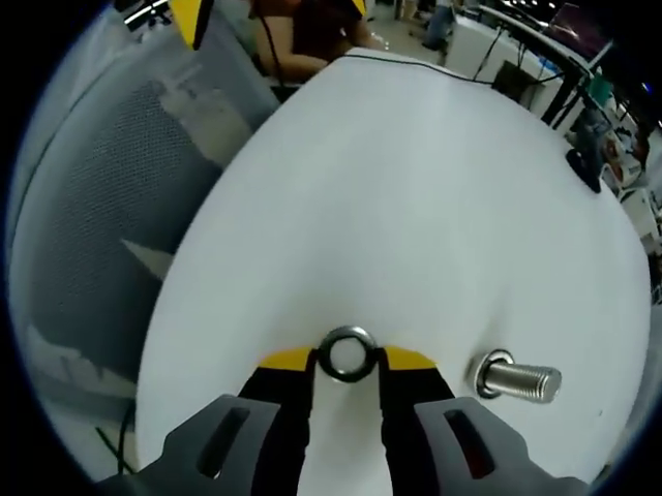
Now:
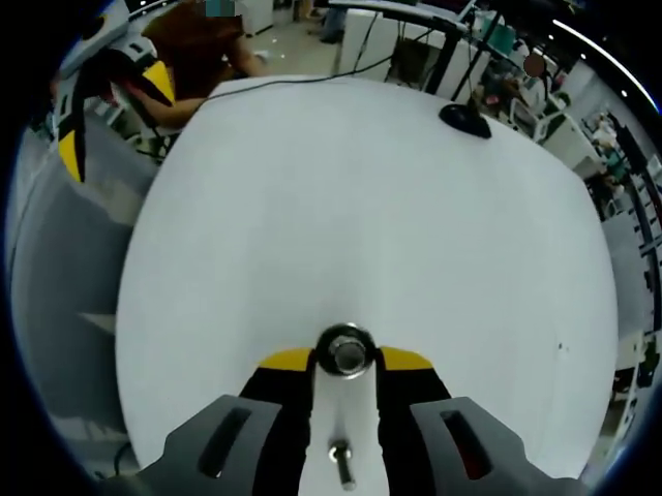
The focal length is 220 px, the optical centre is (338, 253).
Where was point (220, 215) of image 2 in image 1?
[372, 177]
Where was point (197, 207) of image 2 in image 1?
[336, 157]
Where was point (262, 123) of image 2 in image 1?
[413, 98]
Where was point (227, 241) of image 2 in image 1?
[379, 212]
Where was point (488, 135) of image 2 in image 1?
[598, 191]
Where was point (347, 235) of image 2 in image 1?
[508, 250]
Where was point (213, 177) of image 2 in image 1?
[360, 132]
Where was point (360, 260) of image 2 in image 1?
[516, 282]
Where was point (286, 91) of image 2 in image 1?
[430, 76]
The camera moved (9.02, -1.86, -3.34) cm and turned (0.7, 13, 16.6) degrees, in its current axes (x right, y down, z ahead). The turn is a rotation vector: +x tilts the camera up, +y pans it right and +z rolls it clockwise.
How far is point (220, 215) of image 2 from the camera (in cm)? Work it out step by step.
Same point in image 1: (372, 177)
Lens distortion: too large to triangulate
Estimated depth ≈ 19.7 cm
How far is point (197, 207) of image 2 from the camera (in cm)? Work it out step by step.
Same point in image 1: (336, 157)
Lens distortion: too large to triangulate
Estimated depth ≈ 19.8 cm
